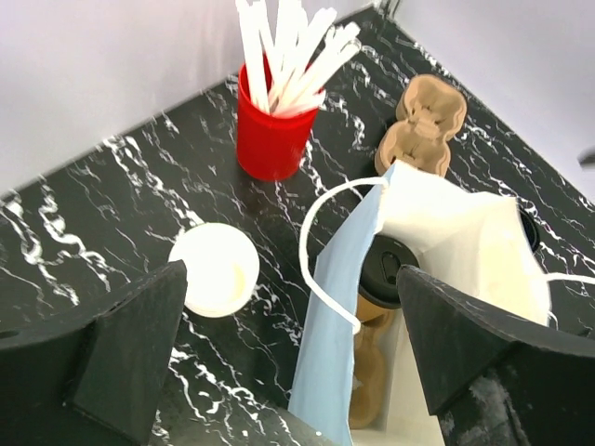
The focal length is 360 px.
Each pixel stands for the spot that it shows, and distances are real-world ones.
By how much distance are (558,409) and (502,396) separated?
1.6cm

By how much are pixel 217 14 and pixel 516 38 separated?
0.527m

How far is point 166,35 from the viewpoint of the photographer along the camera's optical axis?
0.472 meters

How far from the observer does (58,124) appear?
0.461m

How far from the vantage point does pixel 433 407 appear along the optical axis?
11.2 cm

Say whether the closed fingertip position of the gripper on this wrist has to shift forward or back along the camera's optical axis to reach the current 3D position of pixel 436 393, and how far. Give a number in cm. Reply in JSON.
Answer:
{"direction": "back", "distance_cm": 3.9}

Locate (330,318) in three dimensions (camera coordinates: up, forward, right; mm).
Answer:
(-76, 300, 26)

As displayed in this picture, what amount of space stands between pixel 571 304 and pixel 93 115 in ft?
2.542

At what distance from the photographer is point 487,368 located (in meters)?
0.081

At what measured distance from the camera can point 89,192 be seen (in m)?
0.510

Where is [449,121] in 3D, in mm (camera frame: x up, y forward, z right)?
(175, 599, 250)

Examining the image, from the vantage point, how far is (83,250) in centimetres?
48.0

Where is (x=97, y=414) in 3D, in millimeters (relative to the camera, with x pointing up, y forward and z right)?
(-43, 82, -46)

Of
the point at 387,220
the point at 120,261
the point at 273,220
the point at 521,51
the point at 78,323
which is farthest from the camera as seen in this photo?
the point at 521,51

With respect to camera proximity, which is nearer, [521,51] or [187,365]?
[187,365]

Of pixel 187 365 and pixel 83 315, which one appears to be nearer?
pixel 83 315

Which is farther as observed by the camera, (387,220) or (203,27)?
(203,27)

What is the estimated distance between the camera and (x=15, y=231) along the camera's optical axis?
474mm

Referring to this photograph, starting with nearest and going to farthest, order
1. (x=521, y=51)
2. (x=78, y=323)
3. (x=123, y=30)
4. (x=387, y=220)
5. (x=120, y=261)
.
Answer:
1. (x=78, y=323)
2. (x=387, y=220)
3. (x=123, y=30)
4. (x=120, y=261)
5. (x=521, y=51)

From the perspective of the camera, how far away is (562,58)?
24.07 inches

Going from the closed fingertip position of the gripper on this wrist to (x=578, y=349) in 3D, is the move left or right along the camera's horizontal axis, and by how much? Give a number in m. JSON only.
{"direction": "right", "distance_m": 0.053}

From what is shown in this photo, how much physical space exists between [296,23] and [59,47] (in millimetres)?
264

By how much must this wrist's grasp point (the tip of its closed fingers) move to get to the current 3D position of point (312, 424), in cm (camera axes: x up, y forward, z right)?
(-14.8, 15.4, 1.4)

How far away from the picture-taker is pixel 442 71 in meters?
0.724

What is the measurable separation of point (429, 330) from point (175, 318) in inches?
3.50

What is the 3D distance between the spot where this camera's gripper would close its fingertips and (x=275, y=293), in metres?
0.363

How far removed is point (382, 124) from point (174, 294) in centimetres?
58.6
